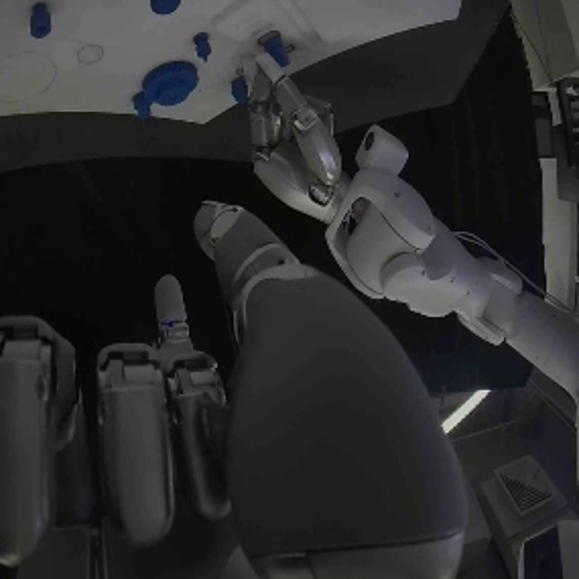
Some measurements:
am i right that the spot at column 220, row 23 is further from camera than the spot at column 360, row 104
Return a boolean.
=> false
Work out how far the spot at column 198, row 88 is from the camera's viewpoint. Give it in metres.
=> Its depth is about 0.30 meters.
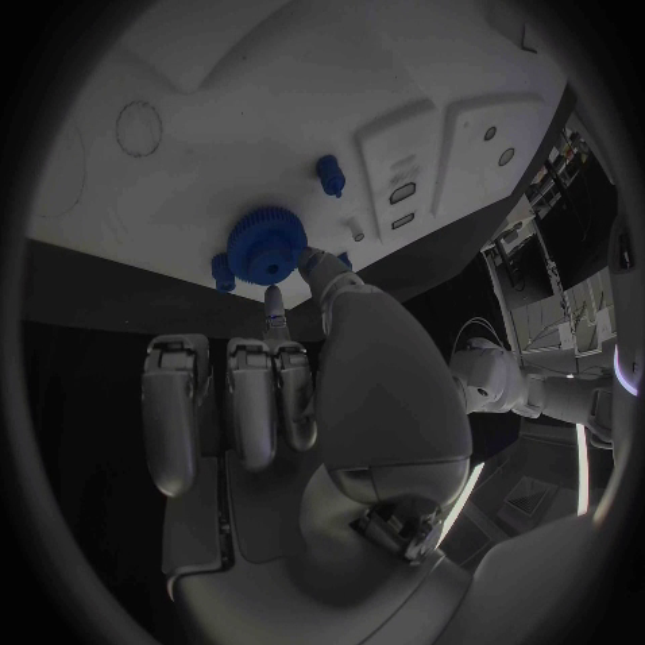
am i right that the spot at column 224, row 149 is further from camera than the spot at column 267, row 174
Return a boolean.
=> false
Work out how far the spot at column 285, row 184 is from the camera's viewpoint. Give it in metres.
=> Its depth is about 0.10 meters.
